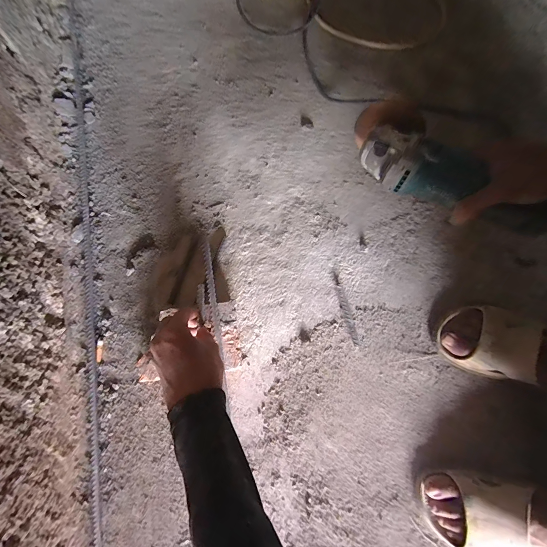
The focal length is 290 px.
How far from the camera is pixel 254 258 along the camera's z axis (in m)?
0.488

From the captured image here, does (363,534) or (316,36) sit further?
(316,36)

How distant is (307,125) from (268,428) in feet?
1.719

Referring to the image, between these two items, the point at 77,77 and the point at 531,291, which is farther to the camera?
the point at 77,77

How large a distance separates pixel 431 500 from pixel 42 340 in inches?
23.51

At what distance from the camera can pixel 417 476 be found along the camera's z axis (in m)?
0.432

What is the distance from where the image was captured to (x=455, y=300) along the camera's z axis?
47.7 centimetres

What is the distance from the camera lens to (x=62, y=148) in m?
0.526

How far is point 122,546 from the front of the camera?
0.406m

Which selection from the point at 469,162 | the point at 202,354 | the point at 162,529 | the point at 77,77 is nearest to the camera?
the point at 202,354

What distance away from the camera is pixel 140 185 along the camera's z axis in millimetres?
519

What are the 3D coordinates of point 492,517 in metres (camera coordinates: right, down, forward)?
(0.286, 0.319, 0.382)

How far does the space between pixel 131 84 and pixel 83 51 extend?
0.413 feet

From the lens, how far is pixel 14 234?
386mm

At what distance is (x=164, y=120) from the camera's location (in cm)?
54.9

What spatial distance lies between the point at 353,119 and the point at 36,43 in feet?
1.922

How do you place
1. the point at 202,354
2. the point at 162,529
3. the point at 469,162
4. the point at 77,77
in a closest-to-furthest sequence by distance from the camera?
the point at 202,354 → the point at 469,162 → the point at 162,529 → the point at 77,77

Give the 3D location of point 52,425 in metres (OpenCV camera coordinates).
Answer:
(-0.310, 0.214, 0.396)

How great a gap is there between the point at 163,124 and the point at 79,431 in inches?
21.45

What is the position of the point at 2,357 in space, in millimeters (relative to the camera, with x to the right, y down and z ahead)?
(-326, 101, 337)

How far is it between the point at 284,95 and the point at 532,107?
1.588 feet

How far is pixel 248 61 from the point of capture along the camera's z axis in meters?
0.573
